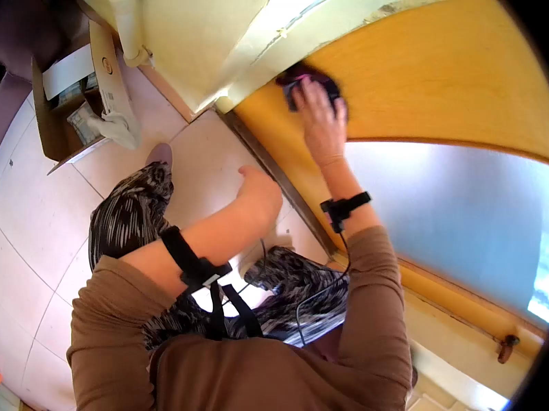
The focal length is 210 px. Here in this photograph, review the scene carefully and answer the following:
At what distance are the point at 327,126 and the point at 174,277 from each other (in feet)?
1.062

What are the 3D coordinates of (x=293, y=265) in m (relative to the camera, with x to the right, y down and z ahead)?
(0.065, 0.201, 0.692)

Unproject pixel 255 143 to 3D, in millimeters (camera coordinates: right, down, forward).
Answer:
(-64, -214, 710)

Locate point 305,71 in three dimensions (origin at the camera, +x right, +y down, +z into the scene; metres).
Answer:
(0.056, -0.214, 0.286)

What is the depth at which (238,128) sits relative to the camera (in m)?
0.679

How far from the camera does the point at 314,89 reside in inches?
12.01

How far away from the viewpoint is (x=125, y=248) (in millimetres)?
188

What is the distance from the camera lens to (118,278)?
151 mm

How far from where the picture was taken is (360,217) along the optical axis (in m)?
0.345

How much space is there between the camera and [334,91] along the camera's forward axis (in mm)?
294

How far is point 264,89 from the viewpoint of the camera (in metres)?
0.403

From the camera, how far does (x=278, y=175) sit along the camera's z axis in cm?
76.3

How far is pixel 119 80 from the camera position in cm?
38.1
